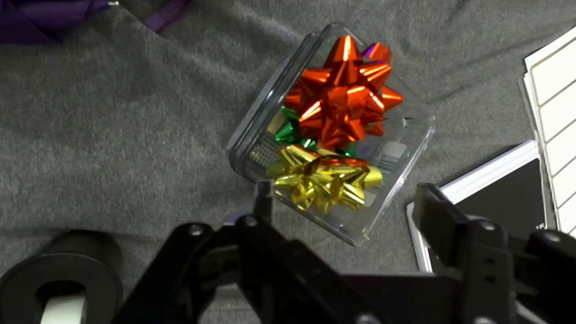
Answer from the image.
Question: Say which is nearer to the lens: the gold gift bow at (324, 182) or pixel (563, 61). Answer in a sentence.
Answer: Between the gold gift bow at (324, 182) and pixel (563, 61), the one that comes first in depth is the gold gift bow at (324, 182).

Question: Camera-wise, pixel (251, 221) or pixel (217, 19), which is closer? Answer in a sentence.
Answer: Comparing pixel (251, 221) and pixel (217, 19), the smaller distance from the camera belongs to pixel (251, 221).

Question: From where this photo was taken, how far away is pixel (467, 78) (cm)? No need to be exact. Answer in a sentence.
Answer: Relative to the camera, pixel (467, 78) sits at a depth of 36 cm.

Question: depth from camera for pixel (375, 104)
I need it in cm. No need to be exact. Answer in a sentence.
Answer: In this image, the depth of pixel (375, 104) is roughly 18 cm.

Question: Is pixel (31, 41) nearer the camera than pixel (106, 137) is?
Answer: Yes.

